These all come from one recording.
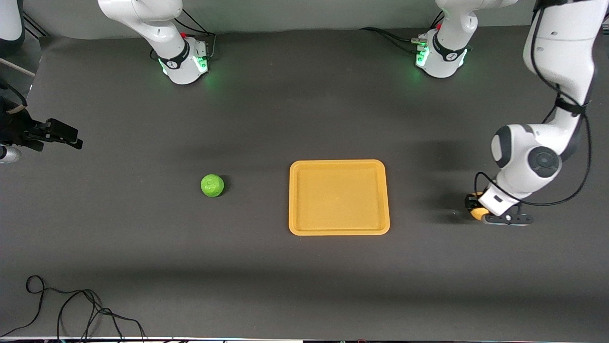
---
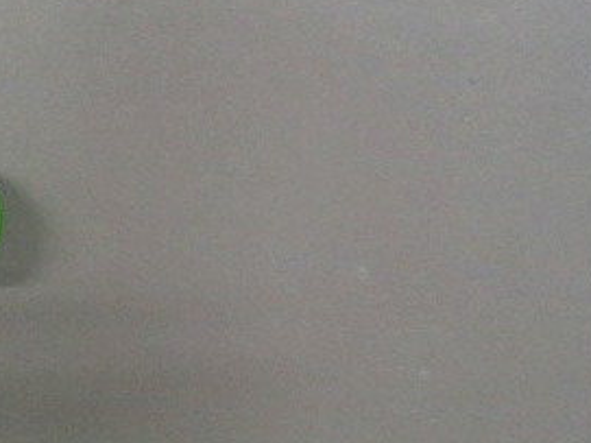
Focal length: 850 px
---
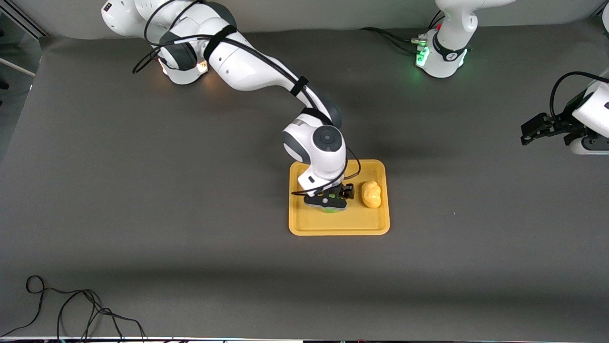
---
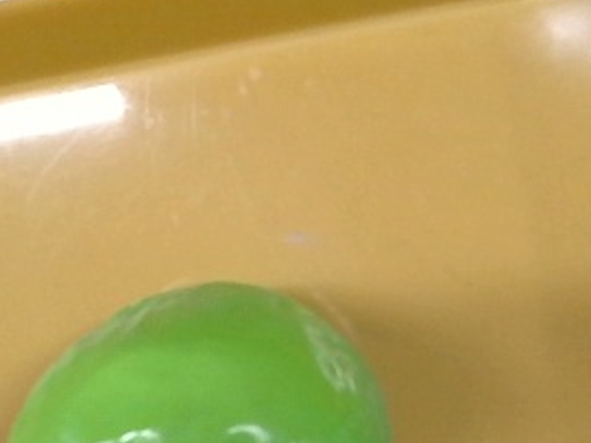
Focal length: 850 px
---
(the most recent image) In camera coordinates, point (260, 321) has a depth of 5 in.
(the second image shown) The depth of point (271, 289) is 23 in.
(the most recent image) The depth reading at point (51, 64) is 8 in.
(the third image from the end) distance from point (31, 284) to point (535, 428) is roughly 15 in
